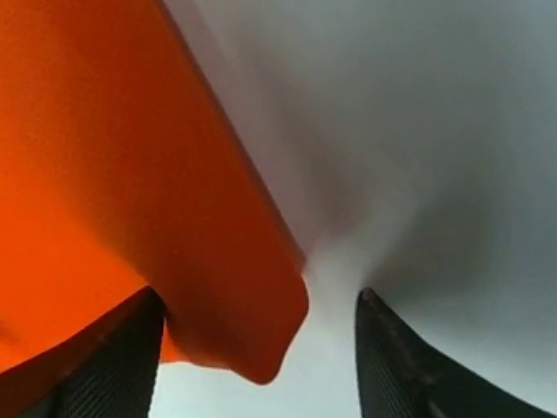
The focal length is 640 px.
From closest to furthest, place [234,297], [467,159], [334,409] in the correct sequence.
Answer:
1. [467,159]
2. [234,297]
3. [334,409]

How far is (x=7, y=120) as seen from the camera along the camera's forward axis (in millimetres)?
136

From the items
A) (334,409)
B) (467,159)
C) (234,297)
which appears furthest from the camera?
(334,409)

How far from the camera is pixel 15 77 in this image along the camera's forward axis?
129mm

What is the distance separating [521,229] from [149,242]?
2.96 inches

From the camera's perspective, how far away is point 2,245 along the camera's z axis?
16.4 cm

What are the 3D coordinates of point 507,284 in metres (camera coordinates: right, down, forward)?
(0.046, 0.015, 0.129)

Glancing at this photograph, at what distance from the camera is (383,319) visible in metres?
0.121

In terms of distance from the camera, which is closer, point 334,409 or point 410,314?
point 410,314

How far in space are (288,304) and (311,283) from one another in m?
0.013

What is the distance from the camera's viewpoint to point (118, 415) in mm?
108

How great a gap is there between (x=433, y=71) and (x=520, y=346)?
0.209ft

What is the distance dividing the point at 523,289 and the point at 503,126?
0.036 metres

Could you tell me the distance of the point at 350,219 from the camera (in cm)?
13.7

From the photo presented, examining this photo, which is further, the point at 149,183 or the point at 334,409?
the point at 334,409

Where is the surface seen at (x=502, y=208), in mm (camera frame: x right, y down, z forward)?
(42, 0, 120)

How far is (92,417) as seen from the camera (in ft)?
0.308

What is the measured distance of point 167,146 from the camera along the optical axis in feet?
0.422

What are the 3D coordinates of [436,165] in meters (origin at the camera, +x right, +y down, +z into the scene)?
(0.030, -0.008, 0.121)

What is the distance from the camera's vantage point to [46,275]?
0.161m

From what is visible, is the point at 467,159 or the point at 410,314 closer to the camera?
the point at 467,159

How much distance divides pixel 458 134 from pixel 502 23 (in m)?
0.021

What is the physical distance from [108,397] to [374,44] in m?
0.075
